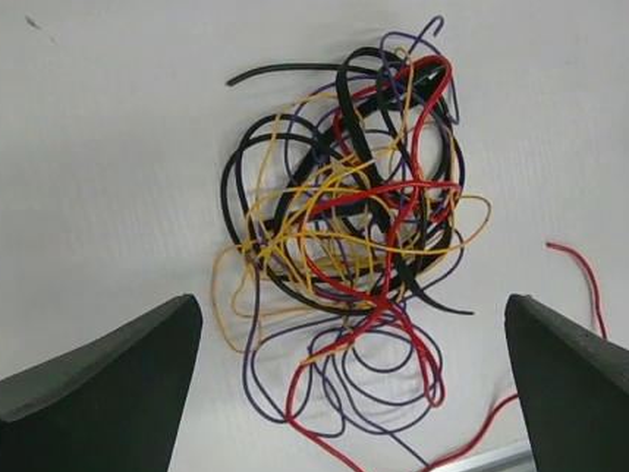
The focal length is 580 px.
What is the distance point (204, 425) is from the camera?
0.303 m

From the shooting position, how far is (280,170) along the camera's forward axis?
30.7 centimetres

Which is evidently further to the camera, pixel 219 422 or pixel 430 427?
pixel 430 427

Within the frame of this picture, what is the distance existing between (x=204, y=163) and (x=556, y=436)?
0.751 ft

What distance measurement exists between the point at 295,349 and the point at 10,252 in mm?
147

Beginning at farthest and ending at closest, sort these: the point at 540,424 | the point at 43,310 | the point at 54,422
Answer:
the point at 43,310 > the point at 540,424 > the point at 54,422

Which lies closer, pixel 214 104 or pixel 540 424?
pixel 540 424

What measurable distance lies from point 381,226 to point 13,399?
0.208 metres

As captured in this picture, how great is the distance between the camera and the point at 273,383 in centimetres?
31.0

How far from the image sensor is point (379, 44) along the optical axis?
0.317 metres

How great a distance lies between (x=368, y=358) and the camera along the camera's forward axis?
0.321m

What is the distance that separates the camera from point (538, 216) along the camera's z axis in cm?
34.2

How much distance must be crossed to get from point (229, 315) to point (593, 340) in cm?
22.2

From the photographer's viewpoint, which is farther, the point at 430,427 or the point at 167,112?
the point at 430,427

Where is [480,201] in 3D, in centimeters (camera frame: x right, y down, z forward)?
(9.8, -2.0, 33.3)

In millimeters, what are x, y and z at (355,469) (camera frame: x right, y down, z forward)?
(22, 126, 308)

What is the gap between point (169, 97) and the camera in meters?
0.294

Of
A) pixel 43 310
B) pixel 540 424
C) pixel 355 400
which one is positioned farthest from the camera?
pixel 355 400

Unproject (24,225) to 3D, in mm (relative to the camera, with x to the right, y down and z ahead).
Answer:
(-137, -5, 282)

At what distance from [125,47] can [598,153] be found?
0.281m

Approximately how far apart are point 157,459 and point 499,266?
26.1 cm

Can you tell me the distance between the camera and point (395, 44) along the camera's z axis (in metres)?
0.319

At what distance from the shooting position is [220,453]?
12.01 inches
